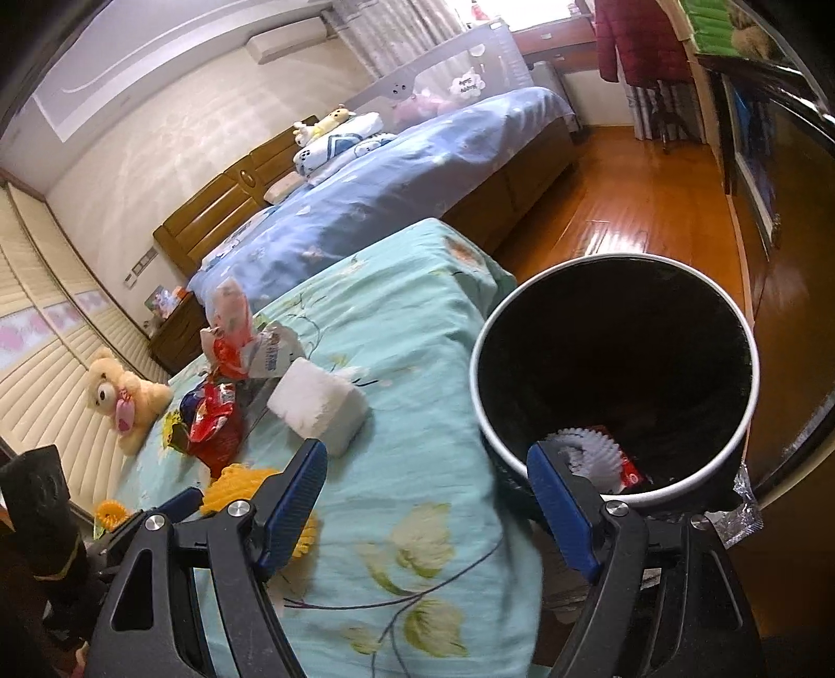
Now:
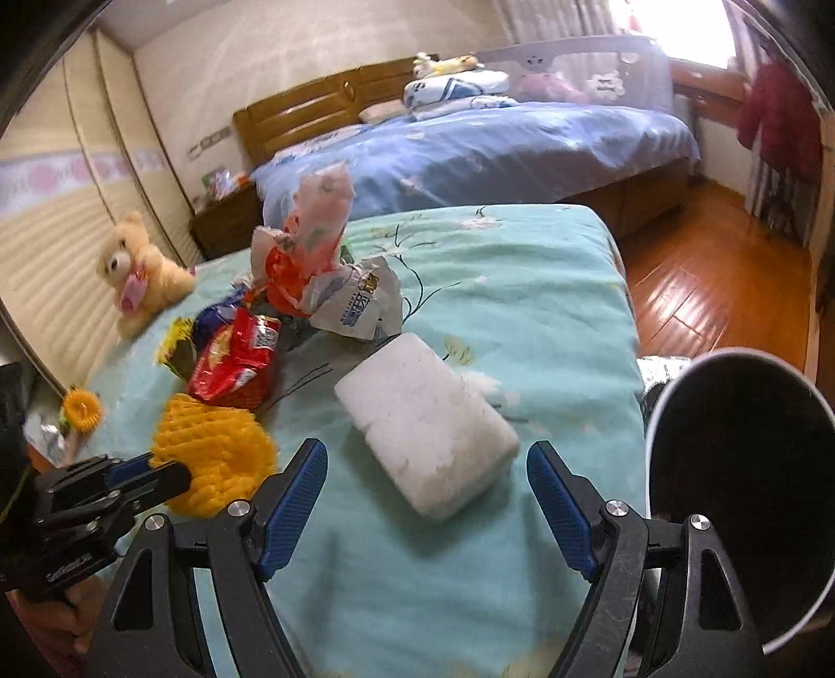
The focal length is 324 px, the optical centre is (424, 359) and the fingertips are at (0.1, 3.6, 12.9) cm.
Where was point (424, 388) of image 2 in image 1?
[305, 384]
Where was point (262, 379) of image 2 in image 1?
[234, 425]
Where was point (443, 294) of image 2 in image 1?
[330, 329]
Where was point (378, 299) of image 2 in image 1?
[282, 347]
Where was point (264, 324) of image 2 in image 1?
[224, 388]
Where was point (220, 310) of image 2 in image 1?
[195, 393]
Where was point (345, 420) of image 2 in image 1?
[285, 427]
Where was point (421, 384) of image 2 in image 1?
[304, 382]
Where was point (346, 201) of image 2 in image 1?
[242, 296]
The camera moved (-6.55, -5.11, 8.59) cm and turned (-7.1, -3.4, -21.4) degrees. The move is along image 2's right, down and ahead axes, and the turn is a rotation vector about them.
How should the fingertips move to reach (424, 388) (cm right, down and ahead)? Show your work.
In image 1: (305, 384)
Lens distortion: too large to triangulate
Depth by eye ≈ 13.2 cm
Right of the camera = (x − centre x) × depth ÷ focal length = (424 − 424) × 13.2 ÷ 324 = 0.0 cm
Down from the camera = (y − centre y) × depth ÷ focal length = (388 − 359) × 13.2 ÷ 324 = 1.2 cm
Offset = (right, down, depth) − fingertips = (0.0, 1.2, 13.2) − (0.1, 3.6, 12.9) = (-0.1, -2.4, 0.3) cm
Between the fingers? no
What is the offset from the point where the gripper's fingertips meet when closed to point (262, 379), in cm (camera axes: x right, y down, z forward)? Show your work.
In image 1: (234, 425)
Lens distortion: too large to triangulate
Depth by eye ≈ 18.4 cm
Right of the camera ≈ -10.1 cm
Down from the camera ≈ 1.3 cm
Offset = (right, down, depth) − fingertips = (-10.1, 1.3, 18.4) − (0.1, 3.6, 12.9) = (-10.2, -2.3, 5.5) cm
Between the fingers? no
